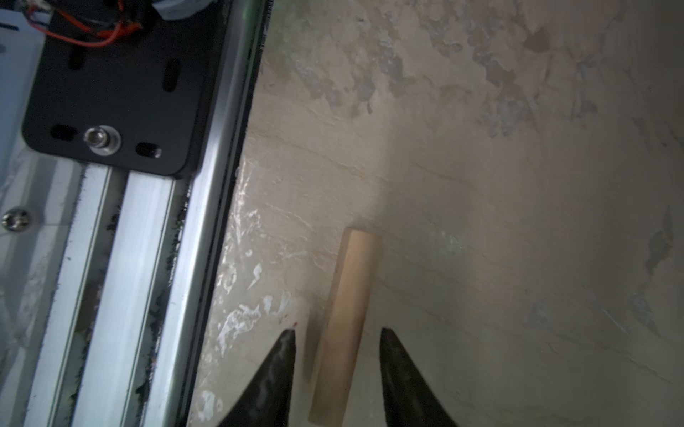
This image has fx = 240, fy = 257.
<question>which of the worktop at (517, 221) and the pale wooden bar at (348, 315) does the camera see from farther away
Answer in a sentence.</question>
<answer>That's the worktop.</answer>
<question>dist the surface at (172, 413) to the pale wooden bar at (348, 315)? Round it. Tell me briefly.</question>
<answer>Close to 0.10 m.</answer>
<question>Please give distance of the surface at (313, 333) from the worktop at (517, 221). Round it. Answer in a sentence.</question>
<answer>It comes to 0.13 m.</answer>
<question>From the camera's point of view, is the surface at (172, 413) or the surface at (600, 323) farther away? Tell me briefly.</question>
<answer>the surface at (600, 323)</answer>
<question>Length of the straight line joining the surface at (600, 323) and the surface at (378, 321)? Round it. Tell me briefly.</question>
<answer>~0.13 m</answer>
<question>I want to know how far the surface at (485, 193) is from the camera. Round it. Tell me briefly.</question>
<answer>About 0.14 m from the camera.</answer>
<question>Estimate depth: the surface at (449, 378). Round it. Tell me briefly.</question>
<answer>Approximately 0.13 m.</answer>
